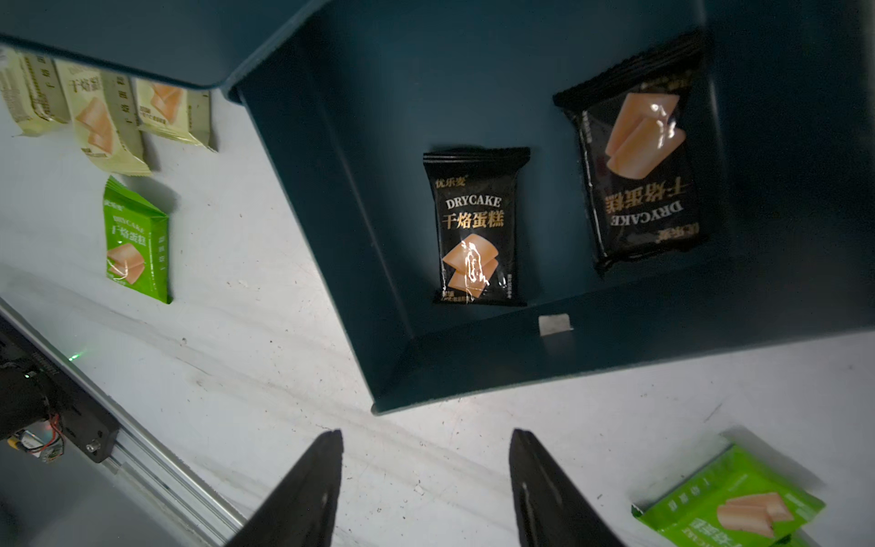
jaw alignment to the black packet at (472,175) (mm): right 22 / up 58
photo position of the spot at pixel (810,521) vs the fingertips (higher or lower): lower
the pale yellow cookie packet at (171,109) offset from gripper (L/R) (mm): left 162
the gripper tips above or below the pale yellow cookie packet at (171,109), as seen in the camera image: below
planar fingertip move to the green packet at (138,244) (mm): left 224 / up 3
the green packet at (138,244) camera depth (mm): 234
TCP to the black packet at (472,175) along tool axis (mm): 109
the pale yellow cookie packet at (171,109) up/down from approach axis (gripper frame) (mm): up 88
